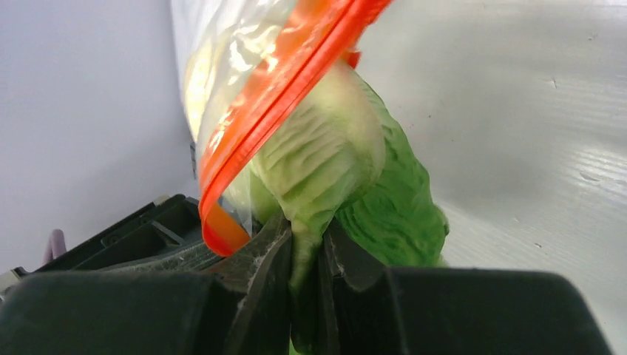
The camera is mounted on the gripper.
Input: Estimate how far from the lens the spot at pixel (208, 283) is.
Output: about 3.4 centimeters
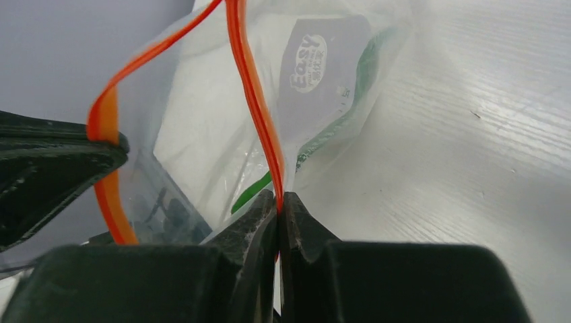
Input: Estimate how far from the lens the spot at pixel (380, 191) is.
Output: about 28.0 centimeters
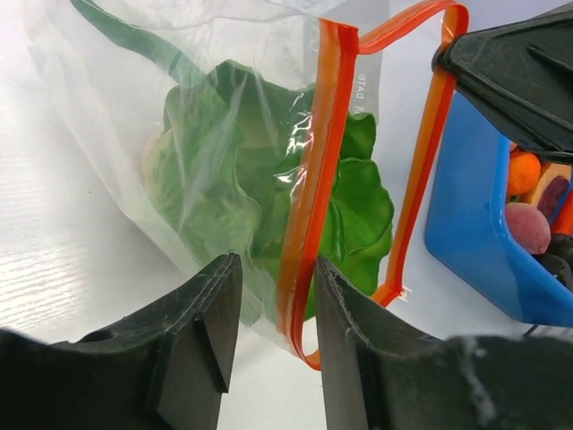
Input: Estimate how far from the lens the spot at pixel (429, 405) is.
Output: about 3.7 centimeters
